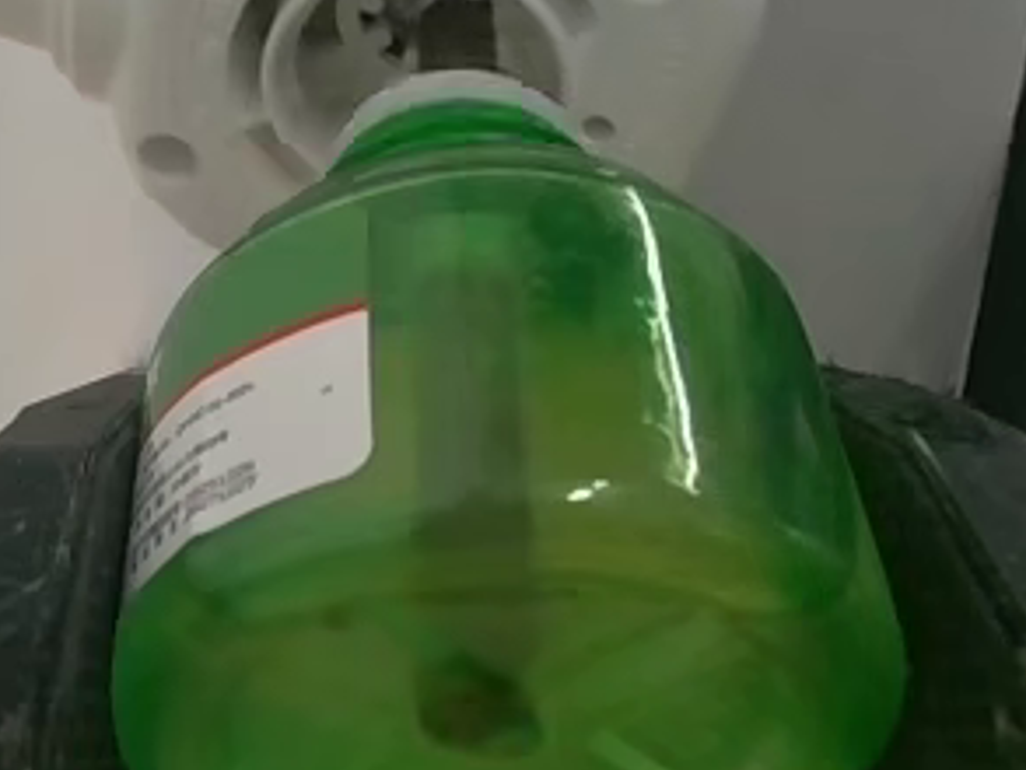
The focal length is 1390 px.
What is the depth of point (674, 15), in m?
0.11
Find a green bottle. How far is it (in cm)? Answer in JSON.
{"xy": [505, 610], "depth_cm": 6.4}
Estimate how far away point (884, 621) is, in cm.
6.9
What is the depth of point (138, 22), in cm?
11.2
